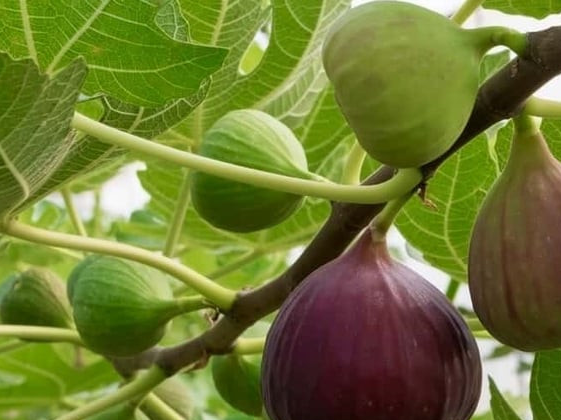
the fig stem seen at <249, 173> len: 8 cm
